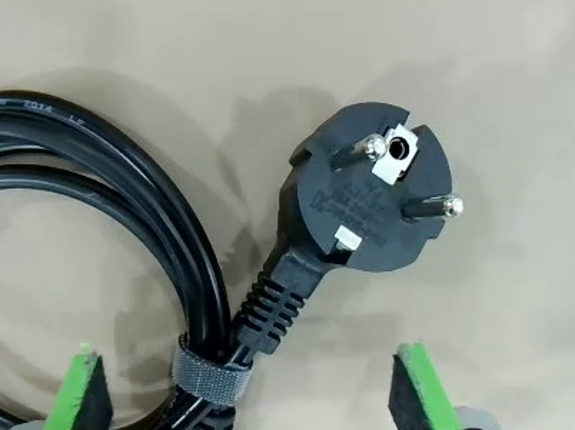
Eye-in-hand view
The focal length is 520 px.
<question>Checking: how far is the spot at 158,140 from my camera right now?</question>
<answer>13.7 cm</answer>
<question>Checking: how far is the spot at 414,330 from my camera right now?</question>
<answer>15.8 cm</answer>
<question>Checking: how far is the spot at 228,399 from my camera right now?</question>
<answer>13.0 cm</answer>
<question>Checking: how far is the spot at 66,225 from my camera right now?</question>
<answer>14.0 cm</answer>
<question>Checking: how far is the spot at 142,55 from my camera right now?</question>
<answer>13.1 cm</answer>
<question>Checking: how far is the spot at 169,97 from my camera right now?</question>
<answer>13.5 cm</answer>
